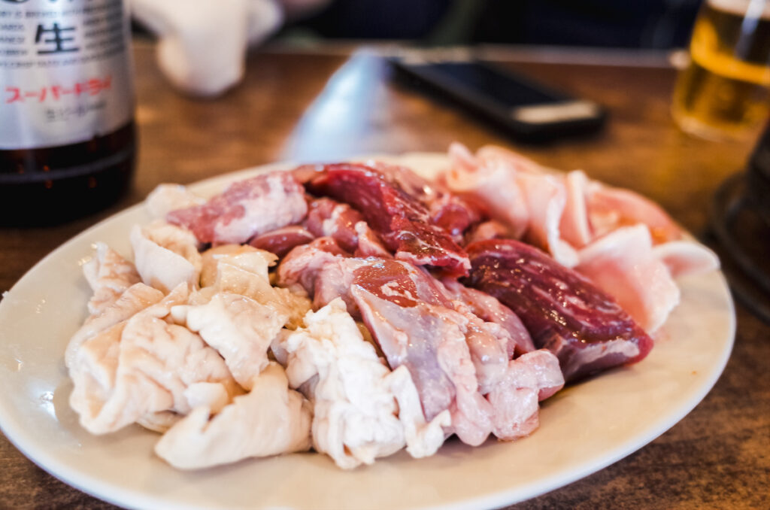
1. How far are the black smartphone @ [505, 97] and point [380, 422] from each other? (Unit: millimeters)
286
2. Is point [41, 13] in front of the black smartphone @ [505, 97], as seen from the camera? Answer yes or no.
Yes.
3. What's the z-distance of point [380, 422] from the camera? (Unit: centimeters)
22.5
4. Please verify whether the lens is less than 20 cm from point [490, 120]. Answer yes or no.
No.
